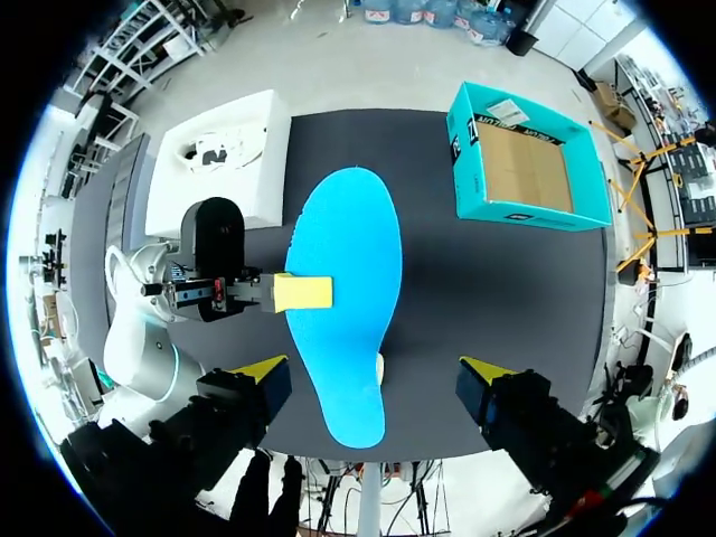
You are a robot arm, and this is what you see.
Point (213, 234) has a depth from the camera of 0.170 m.
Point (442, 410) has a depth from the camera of 0.527 m.
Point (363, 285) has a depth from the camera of 0.162 m.
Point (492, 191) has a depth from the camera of 0.498 m.
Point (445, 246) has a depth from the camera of 0.511 m.
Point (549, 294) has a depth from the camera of 0.511 m.
